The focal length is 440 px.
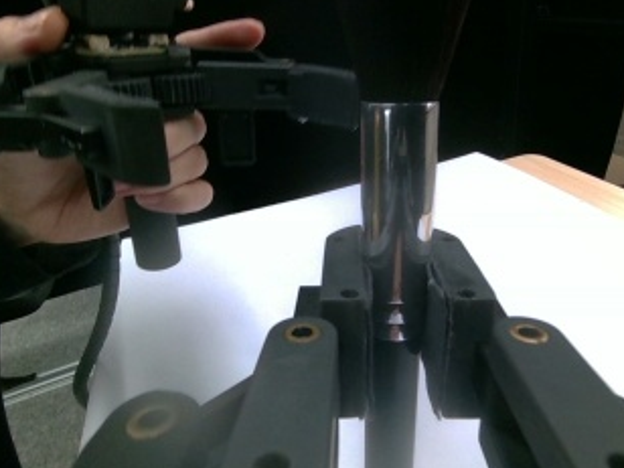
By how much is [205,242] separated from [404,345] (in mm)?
444

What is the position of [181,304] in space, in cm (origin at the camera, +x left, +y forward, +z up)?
(11.7, 41.1, -6.5)

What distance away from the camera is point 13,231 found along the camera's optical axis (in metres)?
0.257

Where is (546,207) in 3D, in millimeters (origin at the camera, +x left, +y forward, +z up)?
(-256, 460, 29)

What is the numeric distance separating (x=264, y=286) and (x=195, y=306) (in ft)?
0.208

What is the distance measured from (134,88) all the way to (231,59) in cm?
6.2

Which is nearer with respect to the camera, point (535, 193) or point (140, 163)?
point (140, 163)

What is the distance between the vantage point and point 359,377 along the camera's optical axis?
0.260 feet

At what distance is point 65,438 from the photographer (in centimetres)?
114.2

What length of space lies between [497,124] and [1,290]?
1.544 meters

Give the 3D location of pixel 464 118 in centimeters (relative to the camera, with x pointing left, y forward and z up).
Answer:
(-51.8, 144.6, 39.0)

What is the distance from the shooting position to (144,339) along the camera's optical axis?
1.237ft

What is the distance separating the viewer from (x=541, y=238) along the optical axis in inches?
16.20

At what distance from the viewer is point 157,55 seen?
0.197 m

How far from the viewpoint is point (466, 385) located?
7.4 centimetres

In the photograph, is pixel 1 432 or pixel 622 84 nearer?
pixel 1 432

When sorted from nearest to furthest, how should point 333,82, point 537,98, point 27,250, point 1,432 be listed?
1. point 333,82
2. point 27,250
3. point 1,432
4. point 537,98

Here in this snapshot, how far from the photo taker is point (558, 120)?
1313 millimetres

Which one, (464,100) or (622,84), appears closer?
(622,84)

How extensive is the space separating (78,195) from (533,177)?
1.616ft

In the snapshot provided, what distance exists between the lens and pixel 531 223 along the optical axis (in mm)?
435

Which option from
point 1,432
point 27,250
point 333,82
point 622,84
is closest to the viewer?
point 333,82

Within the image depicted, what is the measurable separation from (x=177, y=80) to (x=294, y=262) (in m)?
0.265
